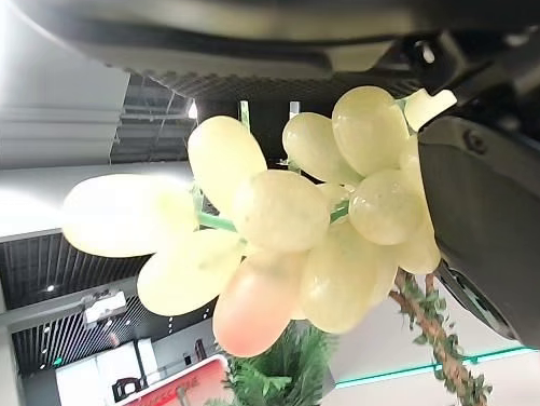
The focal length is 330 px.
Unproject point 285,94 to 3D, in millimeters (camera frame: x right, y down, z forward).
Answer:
(4, -27, 83)

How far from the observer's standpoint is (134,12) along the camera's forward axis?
50 millimetres

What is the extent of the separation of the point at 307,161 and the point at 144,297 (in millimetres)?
63

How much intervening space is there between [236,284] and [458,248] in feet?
0.191

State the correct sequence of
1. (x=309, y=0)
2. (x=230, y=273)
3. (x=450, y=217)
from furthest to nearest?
(x=230, y=273)
(x=450, y=217)
(x=309, y=0)

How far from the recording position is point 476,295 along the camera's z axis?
0.080m

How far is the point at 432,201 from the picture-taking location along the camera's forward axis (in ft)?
0.247

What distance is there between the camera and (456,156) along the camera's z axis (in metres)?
0.062

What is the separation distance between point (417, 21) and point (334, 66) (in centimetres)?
1.5

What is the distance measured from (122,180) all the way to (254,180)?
0.042m

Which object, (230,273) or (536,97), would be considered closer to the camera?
(536,97)

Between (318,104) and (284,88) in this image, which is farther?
(318,104)

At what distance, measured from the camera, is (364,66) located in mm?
62

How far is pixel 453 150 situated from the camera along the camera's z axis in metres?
0.062

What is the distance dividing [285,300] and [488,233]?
0.173 ft

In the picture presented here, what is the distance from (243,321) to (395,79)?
74 mm

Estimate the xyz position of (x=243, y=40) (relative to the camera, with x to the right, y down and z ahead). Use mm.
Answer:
(-4, -27, 54)

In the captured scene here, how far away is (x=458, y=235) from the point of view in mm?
73

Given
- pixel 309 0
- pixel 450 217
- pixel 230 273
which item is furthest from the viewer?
pixel 230 273

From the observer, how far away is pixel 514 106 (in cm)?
5.0

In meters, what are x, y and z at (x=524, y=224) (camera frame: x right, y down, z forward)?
(0.045, 0.004, 0.056)

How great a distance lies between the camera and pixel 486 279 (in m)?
0.071
